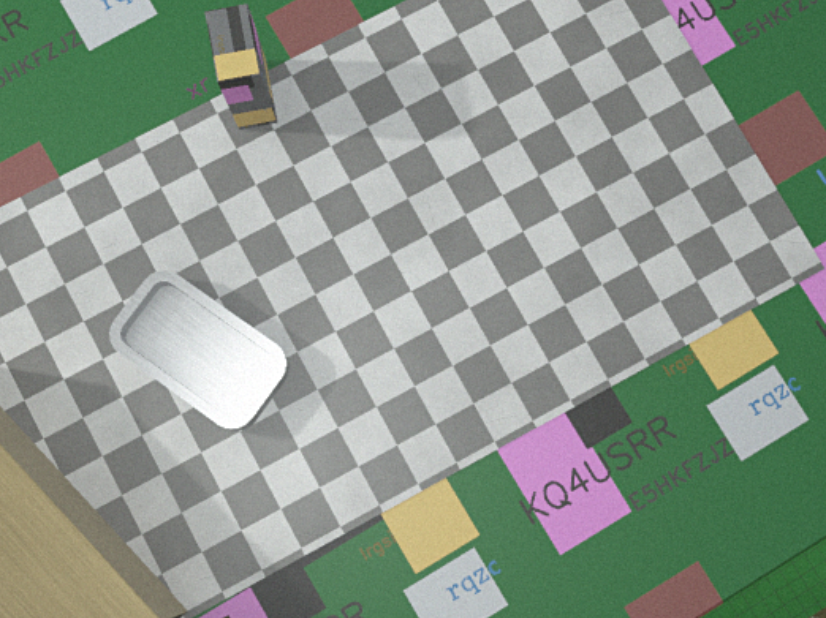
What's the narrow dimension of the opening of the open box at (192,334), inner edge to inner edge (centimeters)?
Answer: roughly 4.4cm
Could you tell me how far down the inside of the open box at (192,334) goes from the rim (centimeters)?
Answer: roughly 1.4cm
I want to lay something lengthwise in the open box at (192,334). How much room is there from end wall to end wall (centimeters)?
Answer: roughly 8.6cm
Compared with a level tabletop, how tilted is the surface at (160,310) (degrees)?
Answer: roughly 0 degrees
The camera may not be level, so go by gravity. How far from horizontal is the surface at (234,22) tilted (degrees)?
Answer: roughly 0 degrees
